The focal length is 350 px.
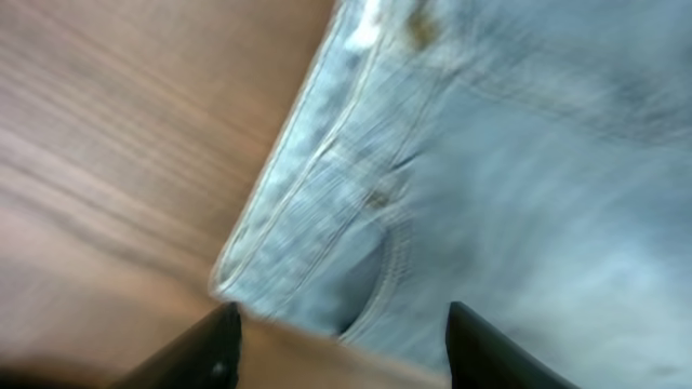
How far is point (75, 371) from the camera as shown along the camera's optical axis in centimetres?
23.1

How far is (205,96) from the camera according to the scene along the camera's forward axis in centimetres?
18.4

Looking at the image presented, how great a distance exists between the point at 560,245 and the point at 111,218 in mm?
303

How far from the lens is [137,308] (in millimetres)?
222

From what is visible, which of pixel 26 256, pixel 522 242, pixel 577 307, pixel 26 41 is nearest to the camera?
pixel 26 41

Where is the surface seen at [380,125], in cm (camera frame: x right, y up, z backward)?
(1.9, 4.1, -20.6)

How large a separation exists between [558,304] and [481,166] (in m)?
0.15

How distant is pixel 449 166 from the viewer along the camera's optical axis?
8.78 inches

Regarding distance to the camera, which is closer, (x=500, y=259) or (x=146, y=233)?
(x=146, y=233)

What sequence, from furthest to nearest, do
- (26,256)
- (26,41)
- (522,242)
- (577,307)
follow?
(577,307)
(522,242)
(26,256)
(26,41)

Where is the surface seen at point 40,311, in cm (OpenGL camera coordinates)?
(-18.7, -7.1, -21.2)

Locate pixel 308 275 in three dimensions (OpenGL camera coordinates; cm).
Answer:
(-2.6, -5.3, -23.5)

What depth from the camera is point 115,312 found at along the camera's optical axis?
8.69 inches

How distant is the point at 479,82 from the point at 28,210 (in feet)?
0.86

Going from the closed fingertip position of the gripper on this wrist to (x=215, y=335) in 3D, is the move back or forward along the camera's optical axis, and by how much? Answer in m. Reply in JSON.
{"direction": "back", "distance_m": 0.019}

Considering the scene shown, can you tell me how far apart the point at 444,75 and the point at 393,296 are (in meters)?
0.15

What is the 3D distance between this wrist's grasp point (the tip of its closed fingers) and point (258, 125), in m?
0.13

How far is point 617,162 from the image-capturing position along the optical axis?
0.24 m

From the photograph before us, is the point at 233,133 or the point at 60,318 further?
the point at 60,318

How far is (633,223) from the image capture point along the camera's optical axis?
0.27 m

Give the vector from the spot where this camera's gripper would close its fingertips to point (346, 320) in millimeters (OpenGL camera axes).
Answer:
(1, -56, -158)

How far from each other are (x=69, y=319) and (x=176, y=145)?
0.14 meters

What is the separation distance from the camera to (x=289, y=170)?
0.21m

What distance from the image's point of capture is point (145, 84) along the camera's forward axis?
6.97 inches

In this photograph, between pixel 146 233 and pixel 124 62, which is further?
pixel 146 233

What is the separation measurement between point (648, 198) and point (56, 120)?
0.39 metres

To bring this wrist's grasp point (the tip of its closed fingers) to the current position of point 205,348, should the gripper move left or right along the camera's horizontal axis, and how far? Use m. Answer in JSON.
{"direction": "left", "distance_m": 0.028}
